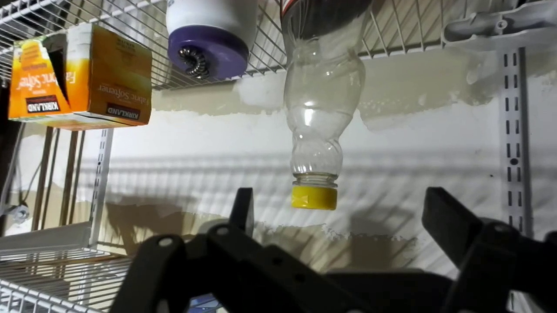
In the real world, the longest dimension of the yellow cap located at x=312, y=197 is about 1.4 in.
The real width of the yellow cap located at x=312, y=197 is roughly 0.6 in.
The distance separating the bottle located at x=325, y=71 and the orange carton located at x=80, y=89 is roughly 14.1 in.
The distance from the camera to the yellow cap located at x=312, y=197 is 9.2 in.
